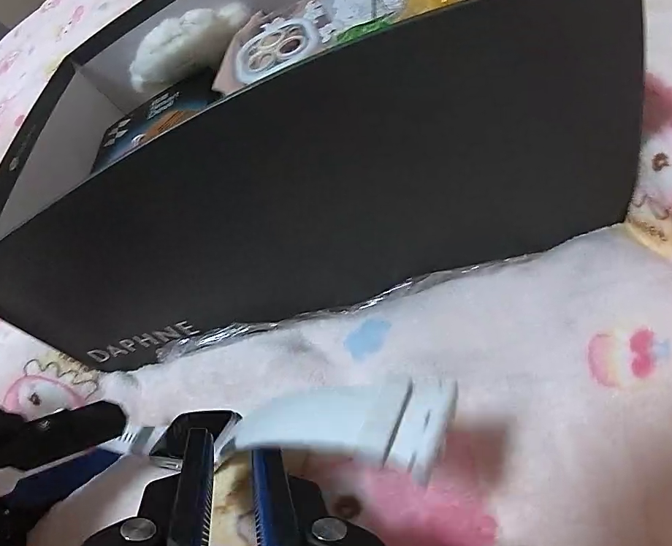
Q: Which lies at the greater depth: point column 360, row 158 or point column 71, row 294?
A: Point column 71, row 294.
Q: From this vantage point, how far off is point column 536, row 135?
A: 13.2 cm.
Q: From where this photo was taken, how far away is point column 178, row 408?
A: 19.3 cm.
Q: Compute the depth of point column 102, row 63 in camera coordinates.
A: 30.1 cm.
Q: What's the camera's distance to point column 491, row 86?
A: 11.8 cm.
Q: I need the actual distance from point column 178, row 408 to point column 491, row 86, not the on-screen one.
A: 18.3 cm.
Q: distance camera point column 617, row 335
A: 11.6 cm.
